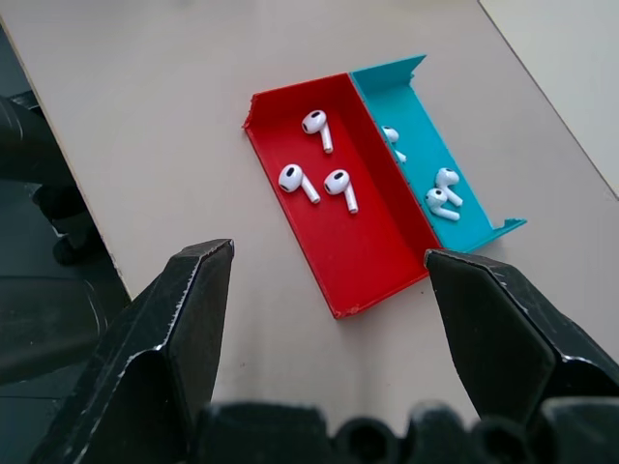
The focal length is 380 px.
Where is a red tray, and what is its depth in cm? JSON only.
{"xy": [364, 255], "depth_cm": 25.8}
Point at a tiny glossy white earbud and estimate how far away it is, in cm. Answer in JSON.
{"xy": [293, 178], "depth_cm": 24.8}
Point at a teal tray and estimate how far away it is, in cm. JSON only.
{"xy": [383, 86], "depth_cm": 30.5}
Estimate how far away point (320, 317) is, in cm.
23.8
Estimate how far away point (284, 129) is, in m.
0.273
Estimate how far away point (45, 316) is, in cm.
35.3
